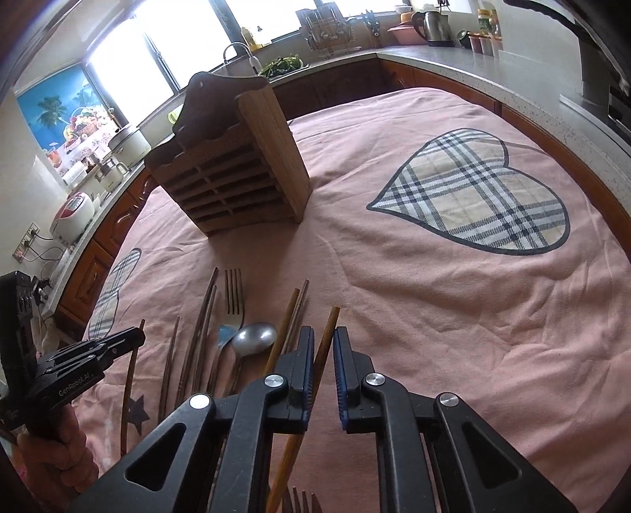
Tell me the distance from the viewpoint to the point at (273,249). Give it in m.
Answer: ~0.217 m
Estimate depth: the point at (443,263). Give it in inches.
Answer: ~5.9 in
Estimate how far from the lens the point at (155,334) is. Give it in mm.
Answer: ~207 mm
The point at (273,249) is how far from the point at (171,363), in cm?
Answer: ~14.4 cm
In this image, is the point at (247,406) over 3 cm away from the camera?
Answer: Yep
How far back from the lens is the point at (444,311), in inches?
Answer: ~5.2 in
